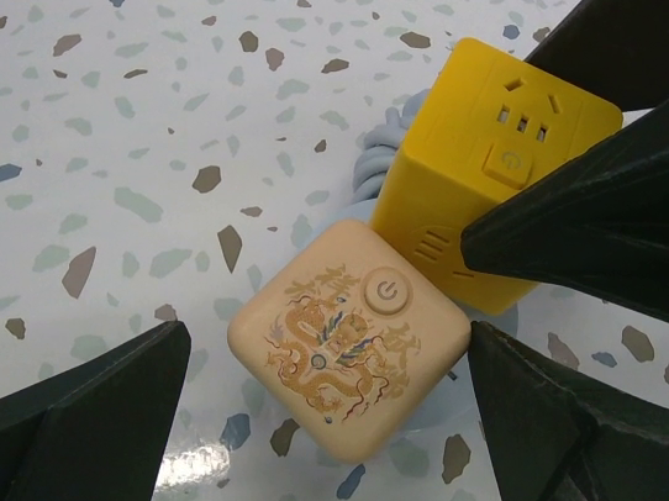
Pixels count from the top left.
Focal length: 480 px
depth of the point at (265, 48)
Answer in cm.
The point at (265, 48) sits about 31.9 centimetres away.

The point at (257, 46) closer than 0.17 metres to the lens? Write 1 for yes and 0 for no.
0

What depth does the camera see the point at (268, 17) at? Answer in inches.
The camera is 13.1 inches from the point at (268, 17).

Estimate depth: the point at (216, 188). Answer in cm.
Roughly 26.7 centimetres from the viewpoint.

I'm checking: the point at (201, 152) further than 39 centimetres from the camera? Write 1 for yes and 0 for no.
0

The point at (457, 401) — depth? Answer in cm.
21.5 centimetres, roughly.

